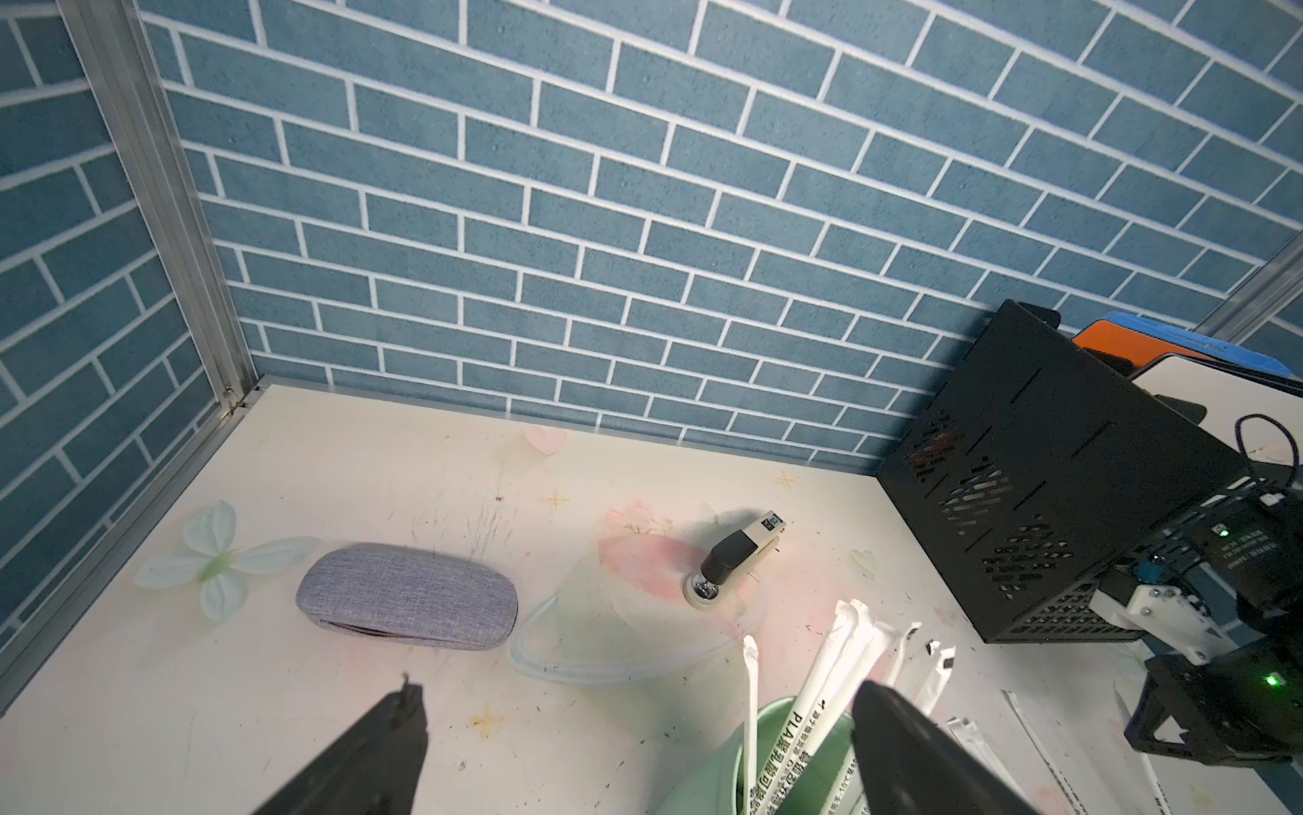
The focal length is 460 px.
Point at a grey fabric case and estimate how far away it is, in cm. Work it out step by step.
Position in the image: (387, 592)
Endpoints: (400, 642), (415, 549)
Size in pixels = √((415 - 400)² + (642 - 549)²) = 94 px
True size ≈ 7.3 cm
Depth = focal length · true size / size in pixels = 460 · 7.3 / 94 = 35.7 cm
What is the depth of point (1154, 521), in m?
0.394
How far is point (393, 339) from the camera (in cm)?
53.3
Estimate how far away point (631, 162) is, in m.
0.437
